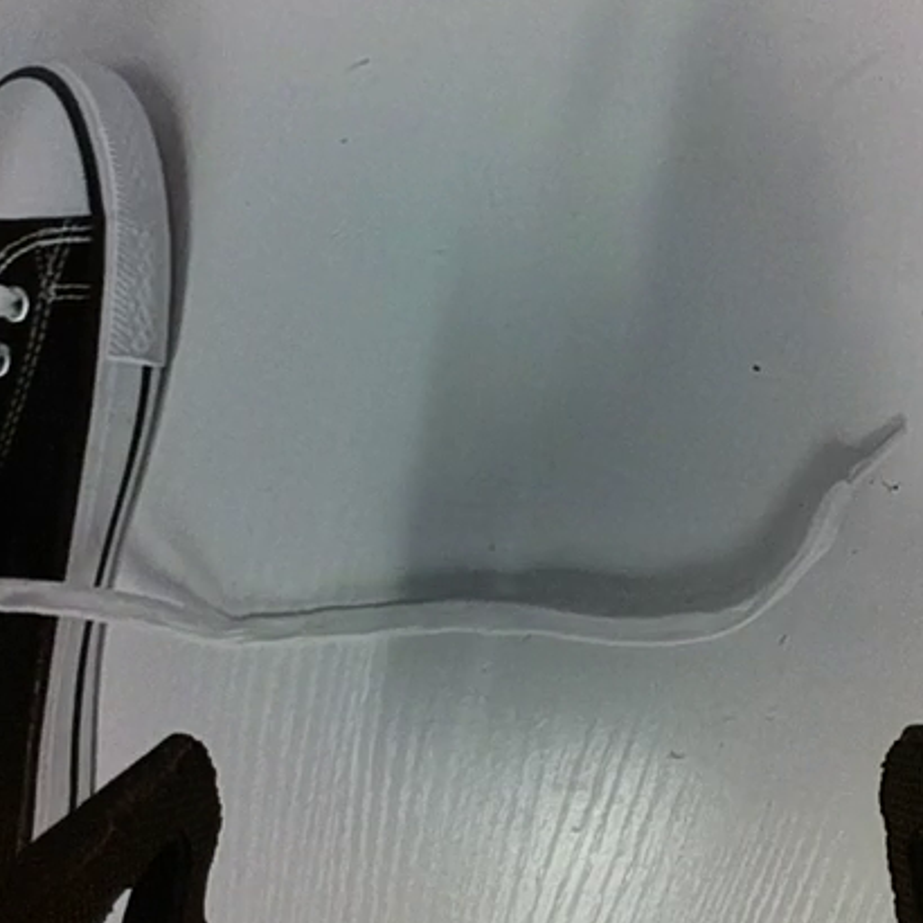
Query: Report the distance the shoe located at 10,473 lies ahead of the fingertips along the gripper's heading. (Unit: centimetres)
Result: 8.1 centimetres
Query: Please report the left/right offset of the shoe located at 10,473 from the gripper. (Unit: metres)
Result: left by 0.145 metres
